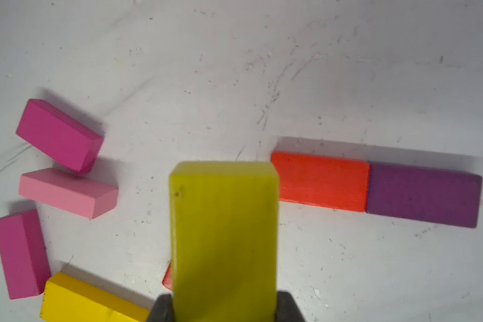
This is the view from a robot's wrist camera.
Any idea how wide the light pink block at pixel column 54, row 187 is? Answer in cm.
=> ~2.6 centimeters
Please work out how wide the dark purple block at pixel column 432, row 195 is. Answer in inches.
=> ~1.1 inches
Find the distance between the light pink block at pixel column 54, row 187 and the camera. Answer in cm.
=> ~20.8 centimeters
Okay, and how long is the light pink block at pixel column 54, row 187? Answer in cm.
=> ~6.7 centimeters
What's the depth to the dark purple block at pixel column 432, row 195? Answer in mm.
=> ~177 millimeters
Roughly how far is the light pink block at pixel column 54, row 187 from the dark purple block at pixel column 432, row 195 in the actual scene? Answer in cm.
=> ~24.0 centimeters
